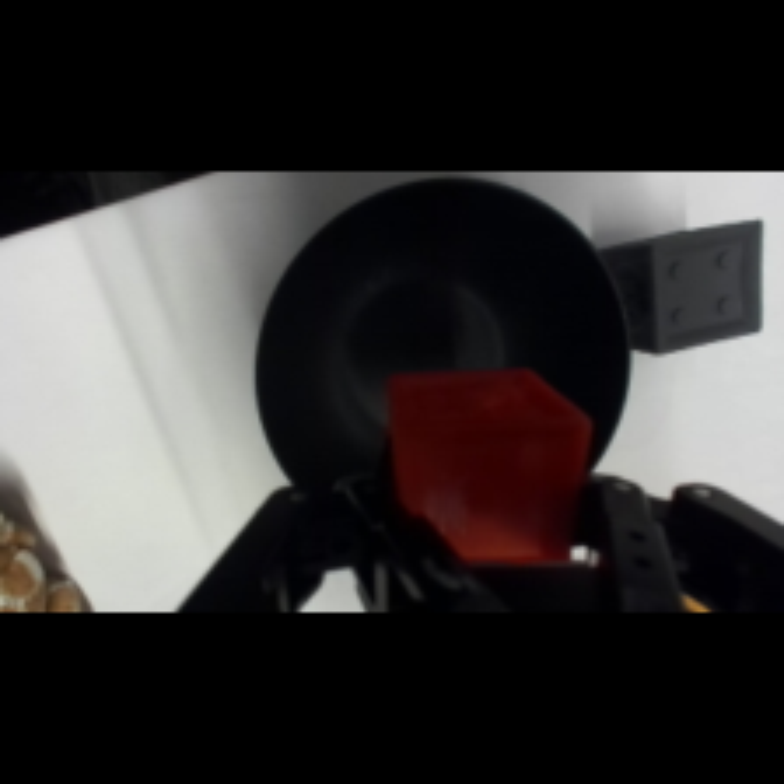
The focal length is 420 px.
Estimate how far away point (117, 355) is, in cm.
24.6
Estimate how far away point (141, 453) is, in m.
0.259
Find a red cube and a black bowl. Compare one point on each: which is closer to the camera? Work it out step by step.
Red cube: pixel (495, 463), depth ≈ 11.5 cm
Black bowl: pixel (442, 274), depth ≈ 24.8 cm
Comparison: 11.5 < 24.8
Answer: red cube
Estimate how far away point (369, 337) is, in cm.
25.2
